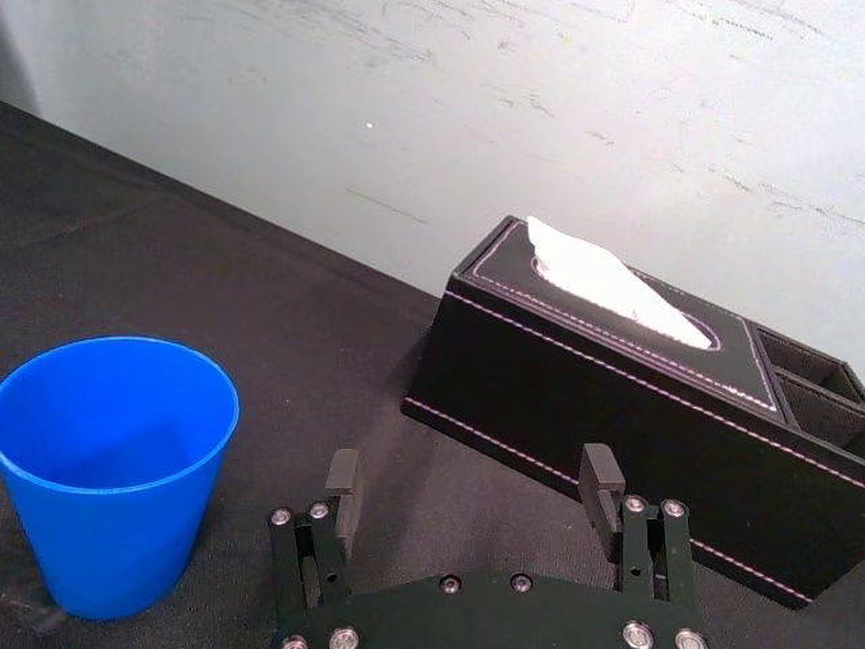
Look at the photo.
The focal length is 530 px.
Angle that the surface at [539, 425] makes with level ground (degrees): 89
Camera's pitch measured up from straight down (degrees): 59
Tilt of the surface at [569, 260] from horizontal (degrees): 31
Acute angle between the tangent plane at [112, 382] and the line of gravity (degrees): 6
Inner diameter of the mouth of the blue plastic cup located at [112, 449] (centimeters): 6
